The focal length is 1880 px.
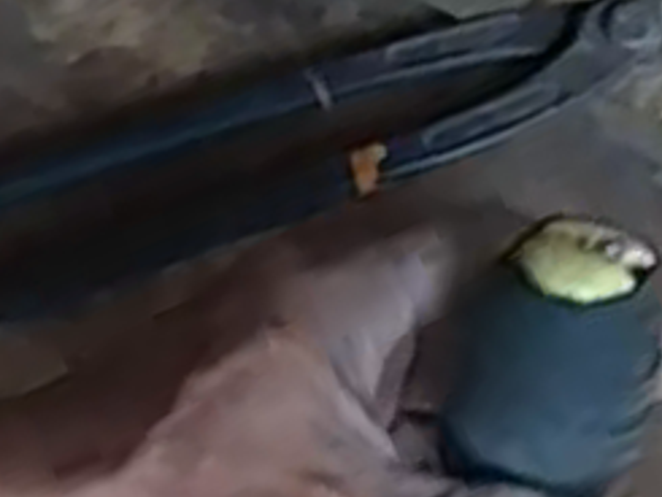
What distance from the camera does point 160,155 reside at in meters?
0.469

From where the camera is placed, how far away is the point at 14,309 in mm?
456

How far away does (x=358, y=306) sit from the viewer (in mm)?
371

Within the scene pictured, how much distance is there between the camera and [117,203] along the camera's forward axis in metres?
0.469

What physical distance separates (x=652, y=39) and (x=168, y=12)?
12.6cm

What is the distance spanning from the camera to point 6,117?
0.480m

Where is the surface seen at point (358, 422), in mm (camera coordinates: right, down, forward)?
(5, 33, 363)

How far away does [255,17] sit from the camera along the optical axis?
0.495m

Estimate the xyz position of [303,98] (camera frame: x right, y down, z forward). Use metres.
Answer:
(-0.007, -0.038, 0.475)

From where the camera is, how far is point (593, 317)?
0.358m

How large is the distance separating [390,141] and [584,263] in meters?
0.125

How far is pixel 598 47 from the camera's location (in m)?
0.475

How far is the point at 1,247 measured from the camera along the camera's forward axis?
46.2 centimetres

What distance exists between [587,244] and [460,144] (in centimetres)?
11.7

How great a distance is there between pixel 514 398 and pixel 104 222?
0.146 m

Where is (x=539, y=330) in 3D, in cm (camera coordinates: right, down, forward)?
(3.9, 1.6, 36.0)
